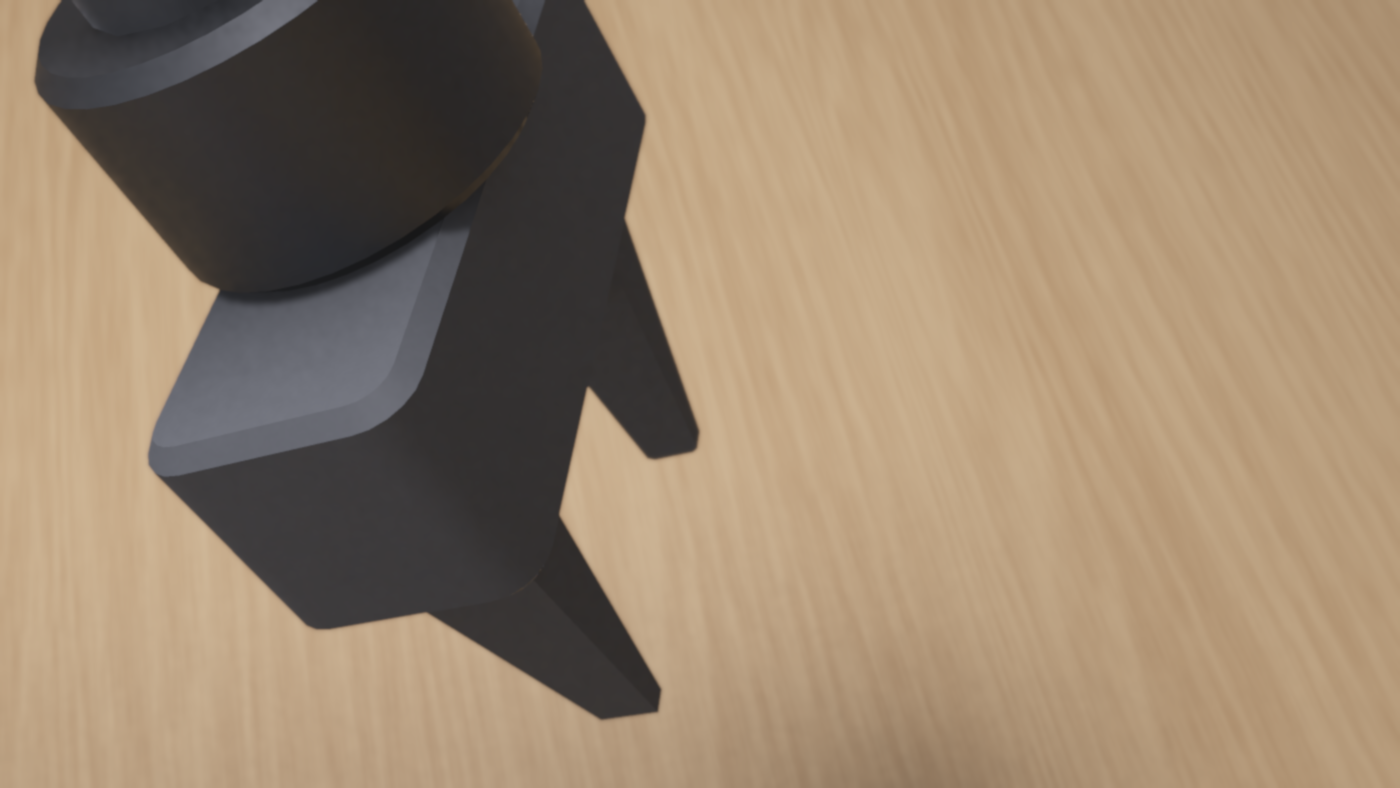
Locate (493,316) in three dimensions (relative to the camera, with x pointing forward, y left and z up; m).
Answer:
(0.226, 0.031, 0.011)

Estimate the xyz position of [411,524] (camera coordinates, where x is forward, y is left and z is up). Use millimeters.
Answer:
(214, 41, -18)

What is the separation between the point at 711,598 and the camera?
57.3cm

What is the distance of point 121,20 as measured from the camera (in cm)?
20.8

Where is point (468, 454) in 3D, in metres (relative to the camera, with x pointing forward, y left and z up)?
(0.212, 0.032, -0.008)

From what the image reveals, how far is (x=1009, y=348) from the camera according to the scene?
2.060 feet

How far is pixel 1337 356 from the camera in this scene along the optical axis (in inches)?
24.47

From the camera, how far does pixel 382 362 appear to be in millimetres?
205

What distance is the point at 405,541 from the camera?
0.714 ft

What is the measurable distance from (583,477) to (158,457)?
389mm

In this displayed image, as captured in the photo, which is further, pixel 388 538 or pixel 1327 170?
pixel 1327 170

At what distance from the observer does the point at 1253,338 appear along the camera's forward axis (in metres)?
0.627

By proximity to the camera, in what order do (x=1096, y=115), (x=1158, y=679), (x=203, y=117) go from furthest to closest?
(x=1096, y=115) > (x=1158, y=679) > (x=203, y=117)

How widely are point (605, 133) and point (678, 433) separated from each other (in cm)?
7.9

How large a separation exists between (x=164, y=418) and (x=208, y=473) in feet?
0.044

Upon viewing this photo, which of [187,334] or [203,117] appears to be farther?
[187,334]

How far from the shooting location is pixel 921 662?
557 mm

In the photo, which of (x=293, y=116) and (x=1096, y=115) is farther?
(x=1096, y=115)

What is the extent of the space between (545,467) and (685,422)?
102 millimetres

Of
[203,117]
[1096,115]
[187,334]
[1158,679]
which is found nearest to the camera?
[203,117]

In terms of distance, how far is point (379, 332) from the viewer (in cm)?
21.1

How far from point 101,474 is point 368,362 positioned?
44.7 cm

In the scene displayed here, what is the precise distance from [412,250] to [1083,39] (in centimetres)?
56.2
